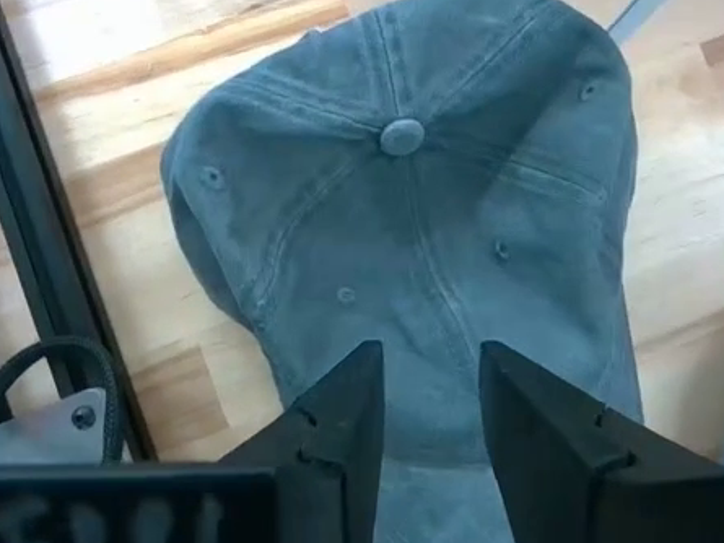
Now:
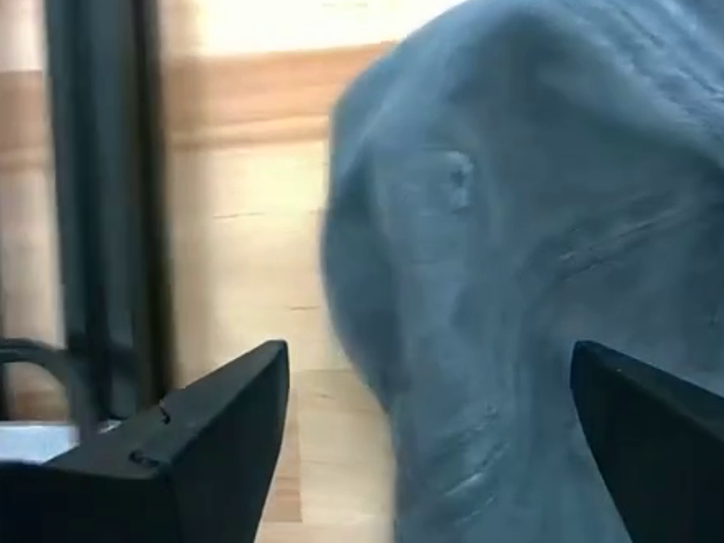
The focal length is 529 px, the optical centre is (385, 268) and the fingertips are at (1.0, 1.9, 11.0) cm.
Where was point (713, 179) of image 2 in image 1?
[350, 145]
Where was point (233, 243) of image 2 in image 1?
[134, 271]
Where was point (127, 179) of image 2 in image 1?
[59, 249]
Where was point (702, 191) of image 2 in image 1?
[349, 152]
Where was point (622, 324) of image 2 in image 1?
[350, 232]
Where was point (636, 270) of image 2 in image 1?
[344, 201]
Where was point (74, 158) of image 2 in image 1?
[21, 240]
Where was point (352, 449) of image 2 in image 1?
[244, 371]
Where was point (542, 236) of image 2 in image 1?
[284, 199]
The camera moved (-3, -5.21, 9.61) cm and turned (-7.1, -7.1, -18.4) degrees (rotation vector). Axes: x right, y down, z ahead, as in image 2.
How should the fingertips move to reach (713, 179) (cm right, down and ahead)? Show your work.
Match in image 1: (350, 145)
Lens distortion: small
Corrected for the turn = (350, 145) rotated by (7.1, 7.1, 18.4) degrees = (468, 79)
Shift in x = 468 - 713 = -245 px
Pixels from centre = 468 - 385 = 83 px
Depth = (focal length × move right - pixels from centre × move ahead) / shift = (529 × (-3) - 83 × 9.61) / (-245) = (-1587 - 797.63) / (-245) = -2384.63 / (-245) = 9.7 cm
Right of the camera = (x - centre x) × depth / focal length = (713 - 385) × 9.7 / 529 = 6.0 cm
Down from the camera = (y - centre y) × depth / focal length = (179 - 268) × 9.7 / 529 = -1.6 cm
From the fingertips = (right, down, depth) - fingertips = (6.0, -1.6, 9.7) - (1.0, 1.9, 11.0) = (5.0, -3.5, -1.3) cm
Is that point where the fingertips would close? no
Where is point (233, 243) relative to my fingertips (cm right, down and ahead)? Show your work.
Match in image 1: (134, 271)
Lens distortion: small
Corrected for the turn = (134, 271) rotated by (7.1, 7.1, 18.4) degrees = (228, 141)
Shift in y = 141 - 243 = -102 px
Pixels from centre = 141 - 268 = -127 px
Depth = (focal length × move down - pixels from centre × move ahead) / shift = (529 × (-5.21) - (-127) × 9.61) / (-102) = (-2756.09 - (-1220.47)) / (-102) = -1535.62 / (-102) = 15.1 cm
Right of the camera = (x - centre x) × depth / focal length = (233 - 385) × 15.1 / 529 = -4.3 cm
Down from the camera = (y - centre y) × depth / focal length = (243 - 268) × 15.1 / 529 = -0.7 cm
From the fingertips = (right, down, depth) - fingertips = (-4.3, -0.7, 15.1) - (1.0, 1.9, 11.0) = (-5.3, -2.6, 4.1) cm
Is that point where the fingertips would close? no
